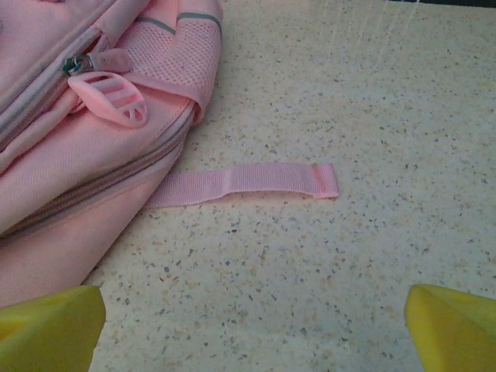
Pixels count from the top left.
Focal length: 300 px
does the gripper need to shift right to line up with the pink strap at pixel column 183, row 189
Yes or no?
no
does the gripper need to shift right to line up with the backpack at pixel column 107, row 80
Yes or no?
no
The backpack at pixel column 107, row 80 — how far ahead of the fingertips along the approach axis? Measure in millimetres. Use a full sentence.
The gripper's remaining advance to be level with the backpack at pixel column 107, row 80 is 107 millimetres.
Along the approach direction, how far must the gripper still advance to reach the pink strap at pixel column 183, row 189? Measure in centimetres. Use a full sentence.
Ignoring sideways offset, the pink strap at pixel column 183, row 189 is ahead of the fingertips along the approach axis by 10.6 centimetres.
